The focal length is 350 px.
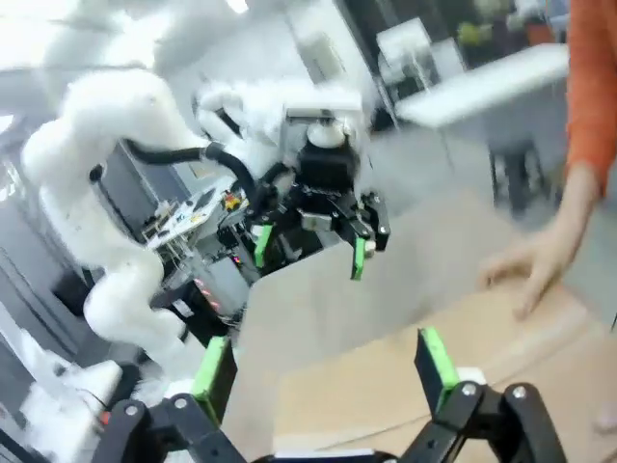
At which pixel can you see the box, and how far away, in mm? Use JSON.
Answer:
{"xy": [387, 387], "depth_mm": 325}

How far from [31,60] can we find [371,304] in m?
3.293

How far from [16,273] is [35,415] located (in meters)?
1.873

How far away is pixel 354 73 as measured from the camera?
4.832m

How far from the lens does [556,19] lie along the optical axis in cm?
275.7

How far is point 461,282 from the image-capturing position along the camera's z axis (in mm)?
534

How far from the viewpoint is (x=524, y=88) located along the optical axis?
1.244 meters

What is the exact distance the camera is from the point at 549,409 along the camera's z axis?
8.23 inches

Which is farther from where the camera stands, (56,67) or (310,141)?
(56,67)

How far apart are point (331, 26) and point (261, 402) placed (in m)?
5.311

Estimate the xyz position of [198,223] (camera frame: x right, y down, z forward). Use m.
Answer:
(-0.622, -0.084, 1.894)

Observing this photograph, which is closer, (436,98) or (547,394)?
(547,394)

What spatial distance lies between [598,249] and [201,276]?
2.417m

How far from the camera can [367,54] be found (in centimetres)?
474.4

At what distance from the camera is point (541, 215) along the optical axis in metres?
1.819

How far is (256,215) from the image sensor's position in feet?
1.135

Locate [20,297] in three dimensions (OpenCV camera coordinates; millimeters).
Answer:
(-2252, 464, 2029)

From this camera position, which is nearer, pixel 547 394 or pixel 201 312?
pixel 547 394
